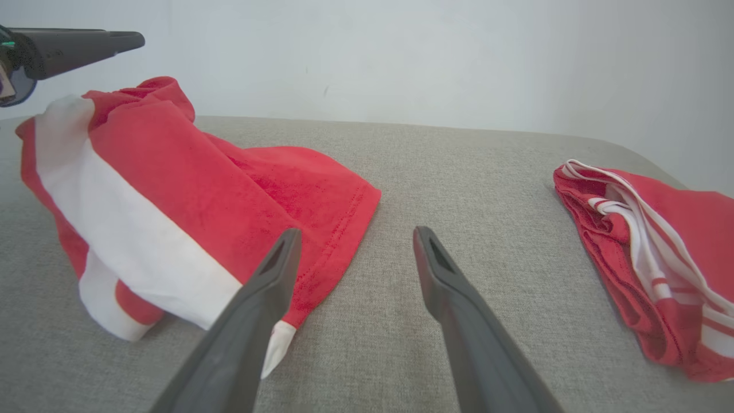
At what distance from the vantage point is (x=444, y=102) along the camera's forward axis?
0.53 m

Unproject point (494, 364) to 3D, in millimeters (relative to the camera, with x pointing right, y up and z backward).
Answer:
(28, -31, -62)

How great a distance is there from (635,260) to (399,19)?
47.6cm

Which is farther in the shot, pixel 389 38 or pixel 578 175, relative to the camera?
pixel 389 38

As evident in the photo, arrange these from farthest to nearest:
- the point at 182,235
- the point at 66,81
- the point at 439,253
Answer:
the point at 66,81 → the point at 182,235 → the point at 439,253

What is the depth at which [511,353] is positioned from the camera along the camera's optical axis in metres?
0.06

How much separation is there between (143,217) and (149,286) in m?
0.04

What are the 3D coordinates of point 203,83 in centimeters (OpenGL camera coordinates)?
(-31.8, 27.9, -53.8)

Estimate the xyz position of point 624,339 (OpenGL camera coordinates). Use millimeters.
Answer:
(144, -63, -153)

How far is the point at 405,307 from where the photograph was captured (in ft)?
0.54

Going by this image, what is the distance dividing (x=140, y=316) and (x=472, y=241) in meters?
0.20

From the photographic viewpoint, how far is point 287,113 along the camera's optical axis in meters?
0.56

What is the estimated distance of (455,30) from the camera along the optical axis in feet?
1.52

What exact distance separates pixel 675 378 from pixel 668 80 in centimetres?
61.4

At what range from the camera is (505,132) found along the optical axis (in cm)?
38.9

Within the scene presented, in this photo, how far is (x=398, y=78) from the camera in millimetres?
513

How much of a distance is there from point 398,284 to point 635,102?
64.2cm

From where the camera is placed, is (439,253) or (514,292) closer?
(439,253)

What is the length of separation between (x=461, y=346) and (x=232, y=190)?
149 mm

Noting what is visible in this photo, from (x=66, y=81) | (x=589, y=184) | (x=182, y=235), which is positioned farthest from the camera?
(x=66, y=81)

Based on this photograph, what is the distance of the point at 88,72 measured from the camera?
1.735ft

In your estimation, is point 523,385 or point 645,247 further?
point 645,247

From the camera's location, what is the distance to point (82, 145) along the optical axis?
167 mm
